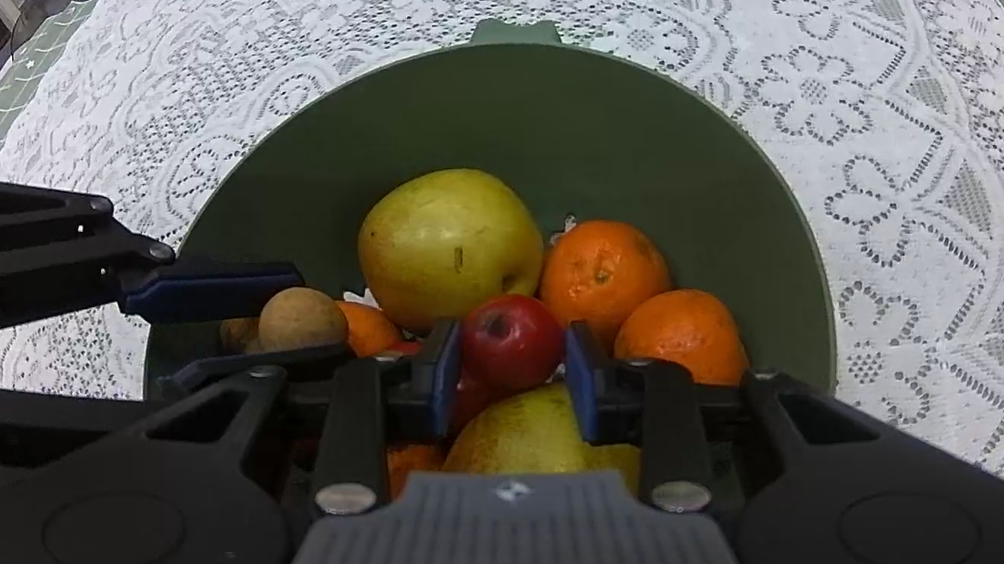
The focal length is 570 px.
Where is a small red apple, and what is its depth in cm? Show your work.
Pixel: (511, 341)
Endpoints: (513, 295), (513, 394)
Size in the image = 394 - 295 = 99 px
Physical size ~ 2.6 cm
Distance = focal length * physical size / size in the image = 570 * 2.6 / 99 = 15.0 cm
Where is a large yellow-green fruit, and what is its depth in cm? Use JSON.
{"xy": [446, 246], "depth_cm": 17.9}
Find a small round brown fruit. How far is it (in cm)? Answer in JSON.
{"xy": [302, 318], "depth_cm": 15.3}
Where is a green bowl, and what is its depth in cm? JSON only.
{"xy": [523, 112], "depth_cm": 20.0}
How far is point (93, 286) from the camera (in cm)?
12.3
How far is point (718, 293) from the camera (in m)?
0.171
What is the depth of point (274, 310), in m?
0.154
